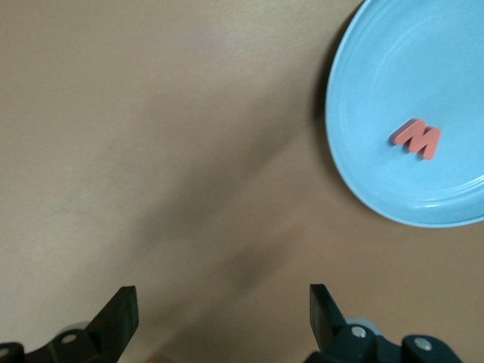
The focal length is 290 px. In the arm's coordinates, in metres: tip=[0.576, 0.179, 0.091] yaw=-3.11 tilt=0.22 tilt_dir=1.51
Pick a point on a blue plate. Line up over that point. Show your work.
Blue plate: pixel (393, 68)
Spot straight below the gripper: (231, 215)
Offset right in the image ≈ 0.121 m
Offset up in the image ≈ 0.117 m
Image right, in the arm's axes = (cos(yaw), sin(yaw)) = (cos(-3.11), sin(-3.11)) = (-1.000, -0.032)
Image up, in the arm's axes = (-sin(yaw), cos(yaw)) = (0.032, -1.000)
Move = offset right × image right + offset up × image up = 0.121 × (-1.000, -0.032) + 0.117 × (0.032, -1.000) = (-0.117, -0.121) m
New position = tip + move = (0.576, 0.179) + (-0.117, -0.121) = (0.459, 0.058) m
Length of the move = √((-0.117)² + (-0.121)²) = 0.168 m
Already lined up (within 0.02 m)? 0.168 ≥ 0.02, so no
